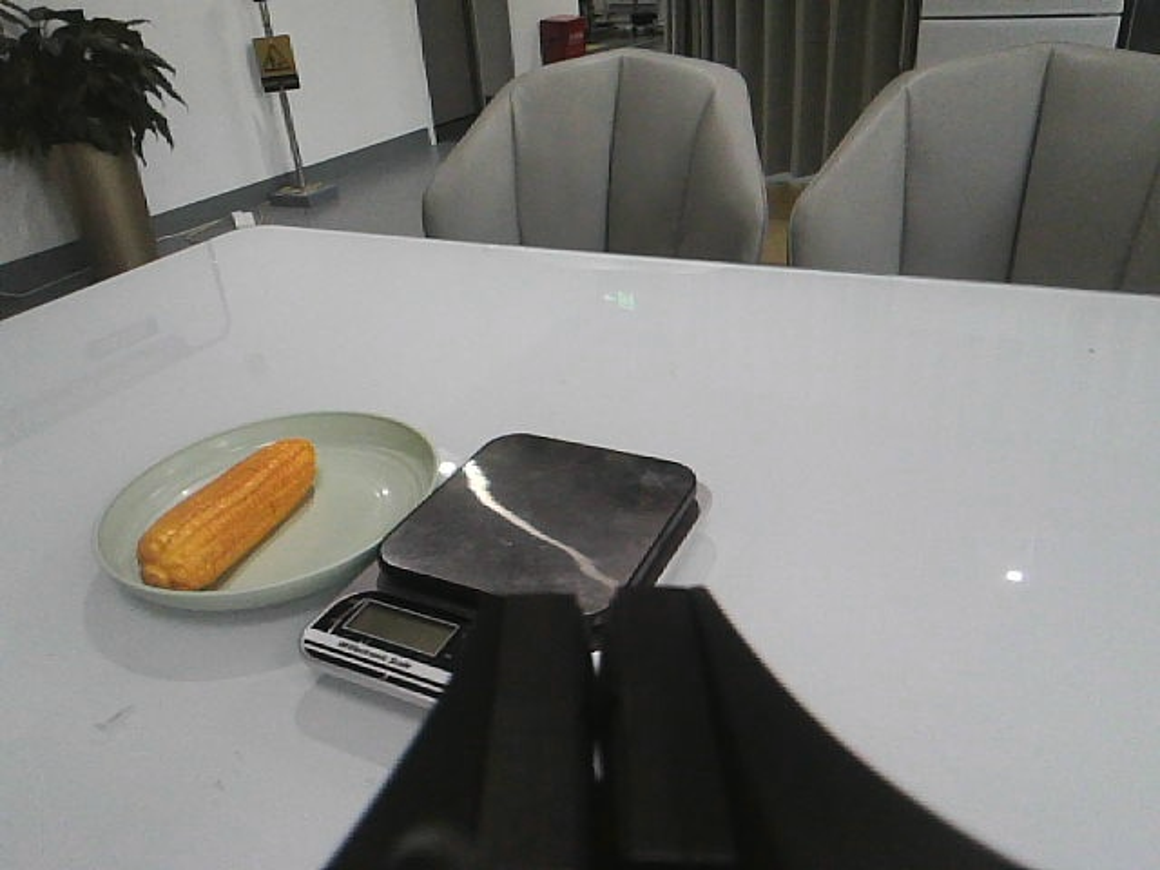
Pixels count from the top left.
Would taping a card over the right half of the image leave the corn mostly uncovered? Yes.
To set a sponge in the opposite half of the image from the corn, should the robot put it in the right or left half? Right.
